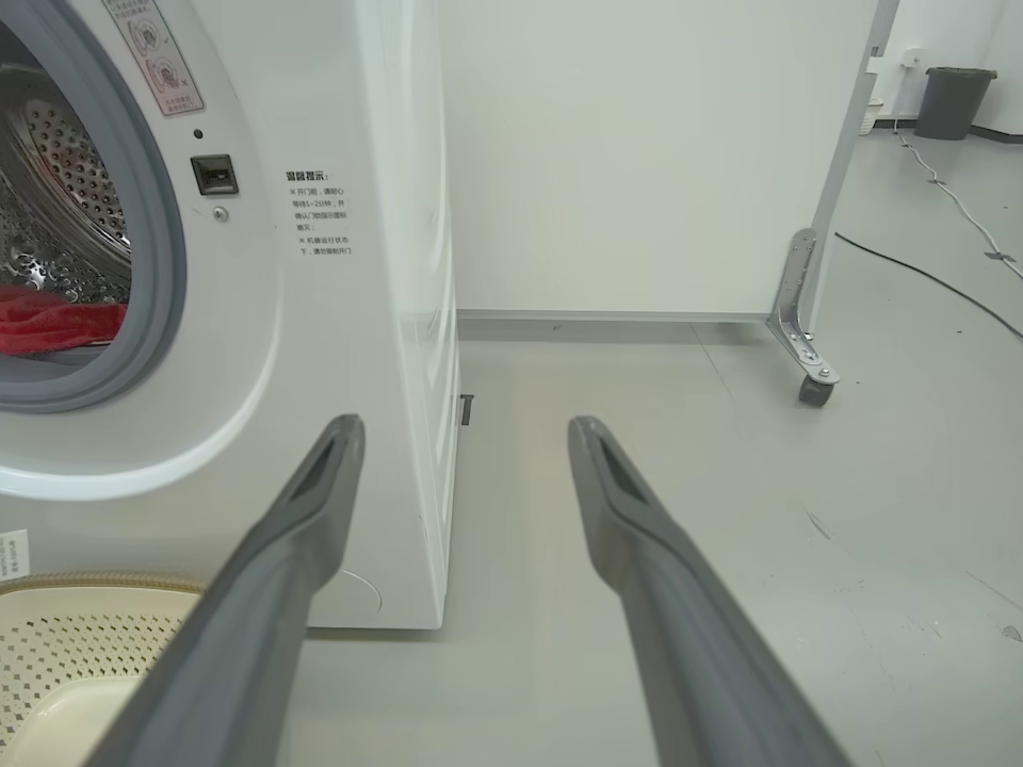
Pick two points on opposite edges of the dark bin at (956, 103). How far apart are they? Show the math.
Physical size ~ 21.5 cm
Edge pixels: (924, 96), (978, 108)
Size in the image = sqrt((978 - 924)**2 + (108 - 96)**2) = 55 px
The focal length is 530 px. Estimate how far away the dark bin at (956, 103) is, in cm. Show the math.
Depth = focal length * physical size / size in the image = 530 * 21.5 / 55 = 207.2 cm
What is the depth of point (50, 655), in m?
0.491
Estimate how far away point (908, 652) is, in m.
0.504
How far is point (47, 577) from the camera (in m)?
0.455
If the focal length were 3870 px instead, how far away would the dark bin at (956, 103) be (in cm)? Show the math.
Depth = focal length * physical size / size in the image = 3870 * 21.5 / 55 = 1512.8 cm
